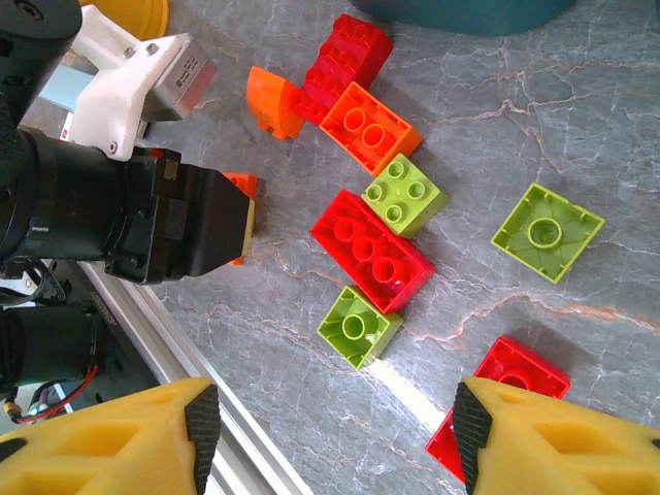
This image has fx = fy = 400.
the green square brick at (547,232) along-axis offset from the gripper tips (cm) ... 8.7
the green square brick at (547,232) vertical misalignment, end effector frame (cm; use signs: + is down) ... -0.2
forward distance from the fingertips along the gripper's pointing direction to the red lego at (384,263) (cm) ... 11.3
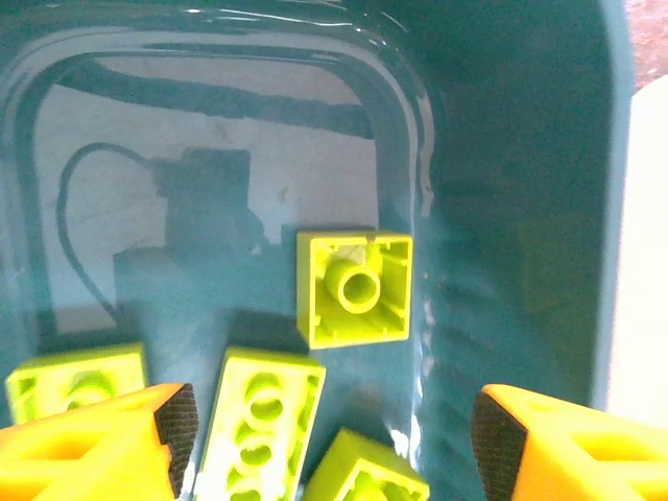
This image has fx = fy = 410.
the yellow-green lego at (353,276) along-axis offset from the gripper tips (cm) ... 4.3
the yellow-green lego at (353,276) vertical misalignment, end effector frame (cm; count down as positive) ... -0.9
